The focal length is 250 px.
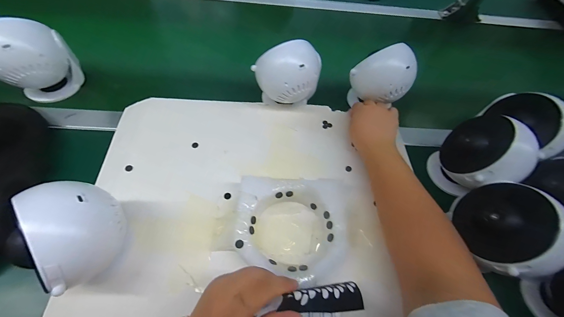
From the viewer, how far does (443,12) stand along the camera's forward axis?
0.706 m

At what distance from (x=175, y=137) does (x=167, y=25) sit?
828 millimetres

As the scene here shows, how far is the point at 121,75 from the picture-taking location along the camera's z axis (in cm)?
104.2

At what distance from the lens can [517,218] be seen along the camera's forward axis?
273mm

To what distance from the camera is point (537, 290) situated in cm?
33.0

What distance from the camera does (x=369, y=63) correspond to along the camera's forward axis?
1.332ft

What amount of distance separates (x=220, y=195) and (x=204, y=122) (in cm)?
13.8

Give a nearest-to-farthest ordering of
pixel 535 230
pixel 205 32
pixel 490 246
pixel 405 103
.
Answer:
pixel 535 230
pixel 490 246
pixel 205 32
pixel 405 103

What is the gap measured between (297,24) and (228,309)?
101.8 cm

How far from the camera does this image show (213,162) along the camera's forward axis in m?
0.397

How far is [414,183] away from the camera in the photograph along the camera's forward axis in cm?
32.6

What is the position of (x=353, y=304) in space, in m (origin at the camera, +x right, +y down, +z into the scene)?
(0.079, 0.161, 0.272)

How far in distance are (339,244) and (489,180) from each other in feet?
0.692

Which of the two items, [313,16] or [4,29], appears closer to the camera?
[4,29]

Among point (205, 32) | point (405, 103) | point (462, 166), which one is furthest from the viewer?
point (405, 103)

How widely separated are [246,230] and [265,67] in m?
0.249

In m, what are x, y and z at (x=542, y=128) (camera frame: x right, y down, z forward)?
(0.384, -0.044, 0.363)

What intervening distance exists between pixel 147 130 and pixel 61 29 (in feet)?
2.665

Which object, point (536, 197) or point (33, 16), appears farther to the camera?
point (33, 16)

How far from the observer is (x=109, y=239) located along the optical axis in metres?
0.260

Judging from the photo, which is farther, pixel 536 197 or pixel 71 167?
pixel 71 167

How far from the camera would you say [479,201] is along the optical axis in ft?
1.003

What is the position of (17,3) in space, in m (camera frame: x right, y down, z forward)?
(-0.805, -0.473, 0.751)
